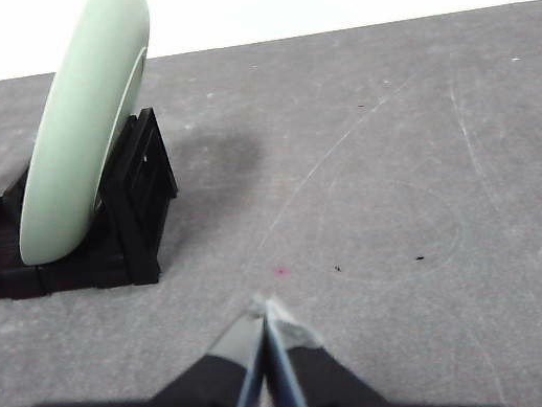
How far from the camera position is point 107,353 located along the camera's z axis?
0.885 ft

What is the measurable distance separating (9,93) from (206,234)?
505 mm

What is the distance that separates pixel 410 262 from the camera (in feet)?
0.979

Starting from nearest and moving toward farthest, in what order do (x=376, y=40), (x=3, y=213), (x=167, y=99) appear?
(x=3, y=213), (x=167, y=99), (x=376, y=40)

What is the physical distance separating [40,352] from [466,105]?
0.421 meters

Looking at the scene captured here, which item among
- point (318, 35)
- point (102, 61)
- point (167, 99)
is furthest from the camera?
point (318, 35)

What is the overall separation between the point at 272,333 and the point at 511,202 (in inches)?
11.21

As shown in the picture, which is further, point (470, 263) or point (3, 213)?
point (3, 213)

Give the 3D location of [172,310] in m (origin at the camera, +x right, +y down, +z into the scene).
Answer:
(-0.062, 0.067, 0.292)

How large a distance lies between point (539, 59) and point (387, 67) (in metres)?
0.162

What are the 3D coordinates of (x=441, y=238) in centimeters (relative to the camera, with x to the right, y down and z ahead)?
(11.2, 2.3, 31.3)

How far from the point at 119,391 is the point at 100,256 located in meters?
0.094

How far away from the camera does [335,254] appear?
1.029 ft

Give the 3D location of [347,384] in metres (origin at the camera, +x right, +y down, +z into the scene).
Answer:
(0.014, 0.033, 0.084)

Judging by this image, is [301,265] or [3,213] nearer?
[301,265]

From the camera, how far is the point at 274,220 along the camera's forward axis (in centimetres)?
35.5

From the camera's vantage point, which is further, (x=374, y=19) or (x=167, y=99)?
(x=374, y=19)

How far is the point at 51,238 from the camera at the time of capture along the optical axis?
0.849 ft

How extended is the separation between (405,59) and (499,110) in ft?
0.570

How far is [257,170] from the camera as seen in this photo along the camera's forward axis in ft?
1.378

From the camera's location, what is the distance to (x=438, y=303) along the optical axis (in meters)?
0.268

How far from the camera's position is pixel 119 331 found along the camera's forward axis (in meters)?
0.283

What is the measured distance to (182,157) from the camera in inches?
18.07
